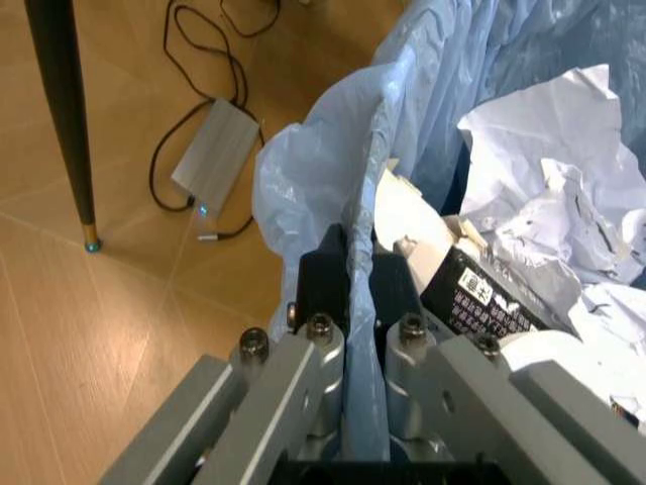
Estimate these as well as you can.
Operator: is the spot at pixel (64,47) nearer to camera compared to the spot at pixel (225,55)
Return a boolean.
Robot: true
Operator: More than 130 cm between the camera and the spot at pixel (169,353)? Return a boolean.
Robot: false
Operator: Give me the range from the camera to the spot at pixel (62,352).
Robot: 69.4 cm
